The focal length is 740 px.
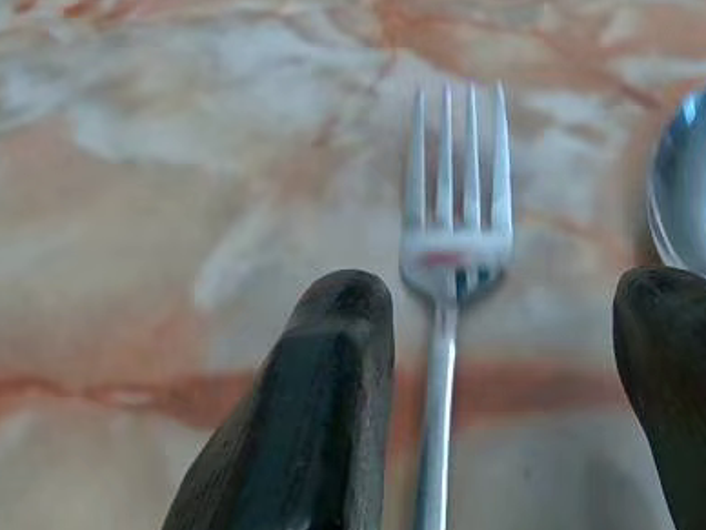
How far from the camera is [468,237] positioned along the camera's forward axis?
145 millimetres

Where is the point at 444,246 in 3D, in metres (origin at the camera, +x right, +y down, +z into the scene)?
(0.018, -0.003, 0.145)

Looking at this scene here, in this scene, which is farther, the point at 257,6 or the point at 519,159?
the point at 257,6

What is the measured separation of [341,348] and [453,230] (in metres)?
0.074

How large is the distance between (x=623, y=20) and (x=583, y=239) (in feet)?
0.281

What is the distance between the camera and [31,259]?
0.544 feet

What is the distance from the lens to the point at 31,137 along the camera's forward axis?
19.9 centimetres

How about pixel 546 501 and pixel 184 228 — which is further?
pixel 184 228

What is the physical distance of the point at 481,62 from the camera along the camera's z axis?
0.190 metres

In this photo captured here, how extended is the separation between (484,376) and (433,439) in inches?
0.61

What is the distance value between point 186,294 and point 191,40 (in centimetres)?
10.2

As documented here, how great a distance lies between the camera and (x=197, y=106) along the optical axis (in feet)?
0.645

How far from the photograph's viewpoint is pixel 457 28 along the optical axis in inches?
8.01

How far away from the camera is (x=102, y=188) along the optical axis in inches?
7.04

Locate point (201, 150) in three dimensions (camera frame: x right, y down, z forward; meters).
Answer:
(-0.036, -0.028, 0.183)

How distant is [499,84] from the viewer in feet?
0.594

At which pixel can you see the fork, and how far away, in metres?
(455, 252), 0.143 metres

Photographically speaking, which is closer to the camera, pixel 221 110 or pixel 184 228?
pixel 184 228
